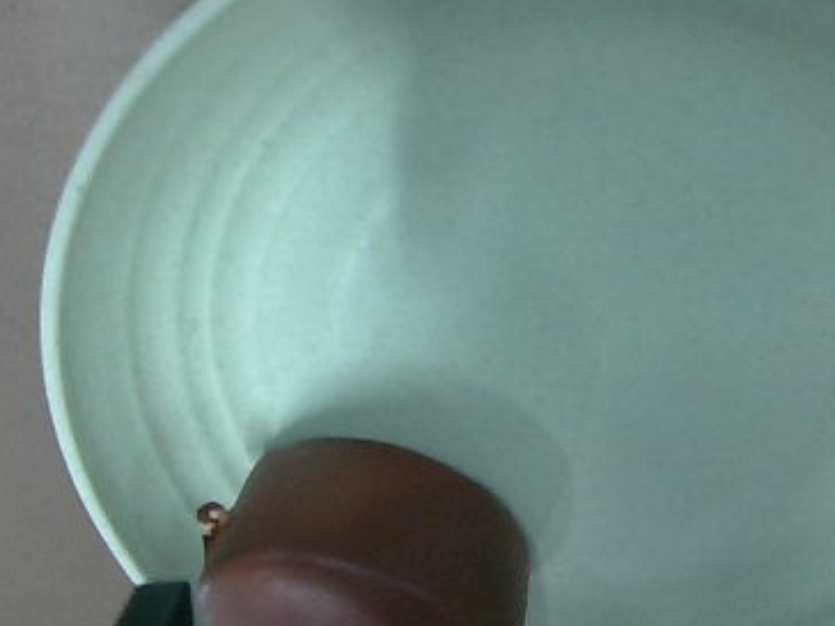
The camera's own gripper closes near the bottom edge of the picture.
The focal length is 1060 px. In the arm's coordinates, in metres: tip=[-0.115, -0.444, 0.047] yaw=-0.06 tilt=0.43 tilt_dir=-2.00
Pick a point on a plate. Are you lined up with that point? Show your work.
Plate: at (689, 189)
Spot straight below the gripper: (533, 407)
Offset right in the picture: about 0.023 m
Offset up in the picture: about 0.048 m
Picture right, in the arm's axes = (cos(yaw), sin(yaw)) = (cos(-0.06), sin(-0.06)) = (0.998, -0.060)
Picture up, in the arm's axes = (-sin(yaw), cos(yaw)) = (0.060, 0.998)
Move = offset right * picture right + offset up * picture up = 0.023 * (0.998, -0.060) + 0.048 * (0.060, 0.998) = (0.026, 0.047) m
Goal = tip + move = (-0.115, -0.444) + (0.026, 0.047) = (-0.089, -0.397) m
Distance to move = sqrt(0.026^2 + 0.047^2) = 0.054 m
Lined up (within 0.02 m)? 0.054 >= 0.02, so no
